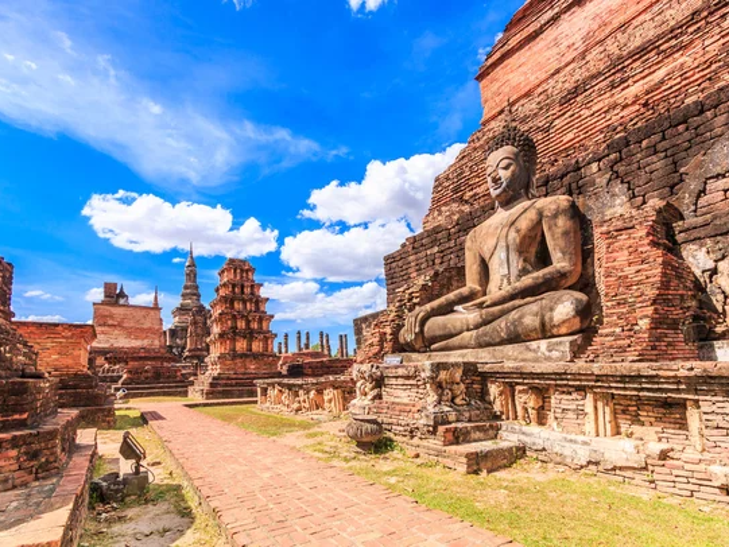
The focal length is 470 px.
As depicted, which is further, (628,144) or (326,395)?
(326,395)

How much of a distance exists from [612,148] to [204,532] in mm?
6872

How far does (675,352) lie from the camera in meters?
4.78

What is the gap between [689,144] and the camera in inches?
227

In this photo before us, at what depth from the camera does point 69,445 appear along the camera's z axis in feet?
16.7

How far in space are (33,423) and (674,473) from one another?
5.44 m

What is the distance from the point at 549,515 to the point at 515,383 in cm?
213

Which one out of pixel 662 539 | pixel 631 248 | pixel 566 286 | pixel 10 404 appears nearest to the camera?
pixel 662 539

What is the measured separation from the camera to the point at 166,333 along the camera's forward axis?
37462 mm

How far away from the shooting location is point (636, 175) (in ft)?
20.9

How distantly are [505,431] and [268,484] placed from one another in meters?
2.60

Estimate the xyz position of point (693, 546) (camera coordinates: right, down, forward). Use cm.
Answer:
(193, 160, 270)

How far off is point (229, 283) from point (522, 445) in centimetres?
1757

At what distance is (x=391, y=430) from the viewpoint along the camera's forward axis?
18.8 feet

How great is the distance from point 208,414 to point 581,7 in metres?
13.3

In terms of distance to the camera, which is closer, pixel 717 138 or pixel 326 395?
pixel 717 138

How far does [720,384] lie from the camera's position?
3399 mm

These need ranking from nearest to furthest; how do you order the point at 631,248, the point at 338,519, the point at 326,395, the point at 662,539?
the point at 662,539, the point at 338,519, the point at 631,248, the point at 326,395

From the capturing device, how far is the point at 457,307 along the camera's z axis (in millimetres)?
7177

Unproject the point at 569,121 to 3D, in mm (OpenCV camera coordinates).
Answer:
(4103, -3034, 9283)

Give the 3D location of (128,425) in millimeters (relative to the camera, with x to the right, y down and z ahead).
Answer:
(-5271, 3393, 10500)

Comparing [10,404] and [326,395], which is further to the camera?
[326,395]

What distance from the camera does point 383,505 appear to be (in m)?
3.51
